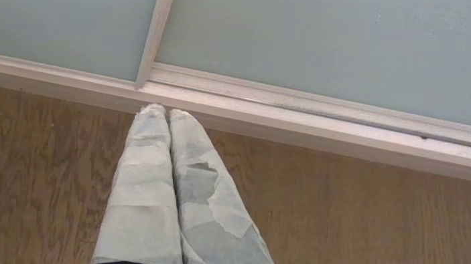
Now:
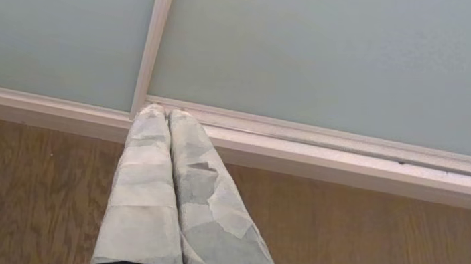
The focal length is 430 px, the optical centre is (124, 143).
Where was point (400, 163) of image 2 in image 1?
[423, 138]
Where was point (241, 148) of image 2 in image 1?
[252, 119]
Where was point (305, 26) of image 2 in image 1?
out of view
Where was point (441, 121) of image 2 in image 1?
out of view
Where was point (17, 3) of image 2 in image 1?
out of view
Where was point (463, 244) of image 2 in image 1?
out of view
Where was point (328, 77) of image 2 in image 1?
[356, 49]
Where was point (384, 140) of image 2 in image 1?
[409, 114]
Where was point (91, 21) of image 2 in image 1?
out of view
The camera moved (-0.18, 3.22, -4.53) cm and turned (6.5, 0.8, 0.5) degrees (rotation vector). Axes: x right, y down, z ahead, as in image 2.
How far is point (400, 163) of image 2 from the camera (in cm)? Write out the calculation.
Same point in image 1: (423, 138)
Lens distortion: too large to triangulate
Estimated depth: about 76.6 cm
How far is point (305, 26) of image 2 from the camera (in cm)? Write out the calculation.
Same point in image 1: out of view, so can't triangulate
Estimated depth: about 49.3 cm
